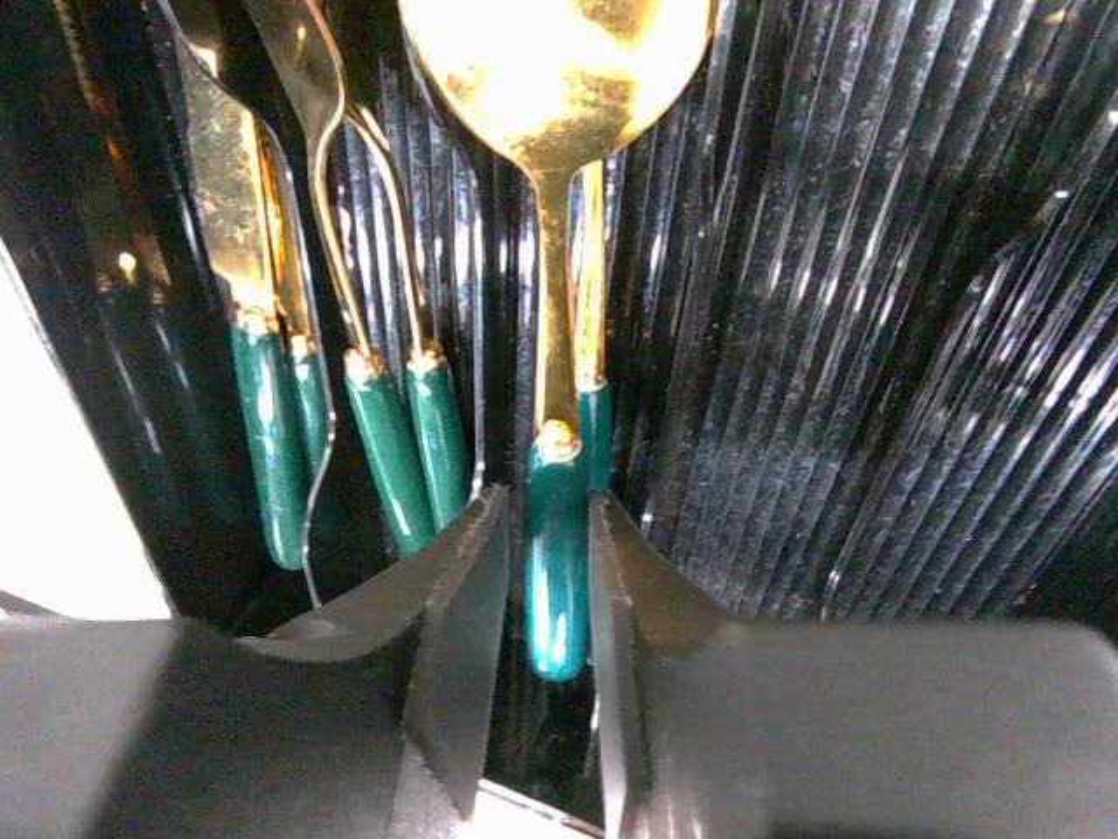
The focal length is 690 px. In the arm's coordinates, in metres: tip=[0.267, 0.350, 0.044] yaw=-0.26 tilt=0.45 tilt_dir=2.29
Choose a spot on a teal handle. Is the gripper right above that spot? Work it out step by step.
Teal handle: pixel (437, 418)
Going straight down, the gripper lands at: (547, 502)
Error right in the picture ≈ -0.033 m
Error up in the picture ≈ 0.007 m
Picture right, in the arm's axes = (cos(yaw), sin(yaw)) = (cos(-0.26), sin(-0.26)) = (0.966, -0.257)
Picture up, in the arm's axes = (-sin(yaw), cos(yaw)) = (0.257, 0.966)
Move = error right × picture right + error up × picture up = -0.033 × (0.966, -0.257) + 0.007 × (0.257, 0.966) = (-0.030, 0.015) m
Goal = tip + move = (0.267, 0.350) + (-0.030, 0.015) = (0.237, 0.365) m
Length of the move = √((-0.030)² + 0.015²) = 0.034 m
Lined up (within 0.02 m)? 0.034 ≥ 0.02, so no
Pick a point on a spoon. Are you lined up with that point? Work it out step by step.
Spoon: pixel (556, 83)
Going straight down, the gripper lands at: (547, 502)
Error right in the picture ≈ 0.005 m
Error up in the picture ≈ 0.084 m
Picture right, in the arm's axes = (cos(yaw), sin(yaw)) = (cos(-0.26), sin(-0.26)) = (0.966, -0.257)
Picture up, in the arm's axes = (-sin(yaw), cos(yaw)) = (0.257, 0.966)
Move = error right × picture right + error up × picture up = 0.005 × (0.966, -0.257) + 0.084 × (0.257, 0.966) = (0.026, 0.080) m
Goal = tip + move = (0.267, 0.350) + (0.026, 0.080) = (0.293, 0.430) m
Length of the move = √(0.026² + 0.080²) = 0.084 m
Lined up (within 0.02 m)? 0.084 ≥ 0.02, so no
